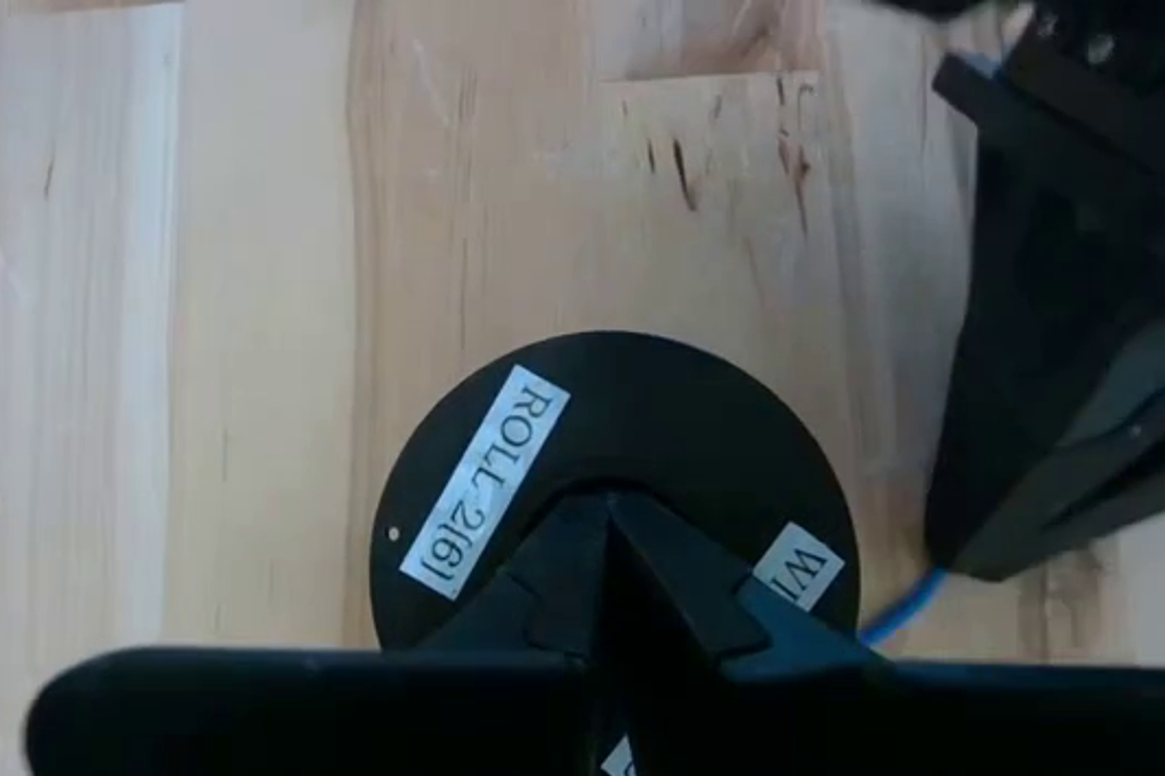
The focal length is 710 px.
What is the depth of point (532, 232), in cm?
13.6
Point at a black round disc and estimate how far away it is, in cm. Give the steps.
Pixel: (674, 427)
Opposite edges: (384, 495), (833, 475)
Apparent size = √((833 − 384)² + (495 − 475)²) = 449 px
True size ≈ 7.2 cm
Distance from the camera = focal length × true size ÷ apparent size = 710 × 7.2 ÷ 449 = 11.4 cm
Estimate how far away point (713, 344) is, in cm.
13.1
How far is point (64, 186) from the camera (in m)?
0.143
